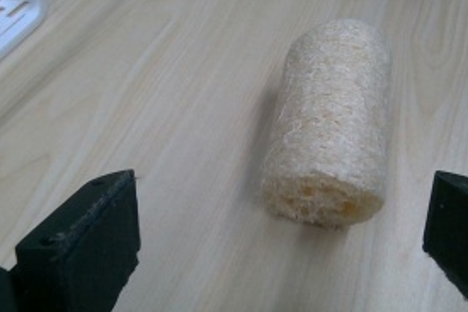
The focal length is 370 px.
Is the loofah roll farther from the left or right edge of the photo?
left

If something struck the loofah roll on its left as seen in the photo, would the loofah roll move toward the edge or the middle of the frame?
the edge

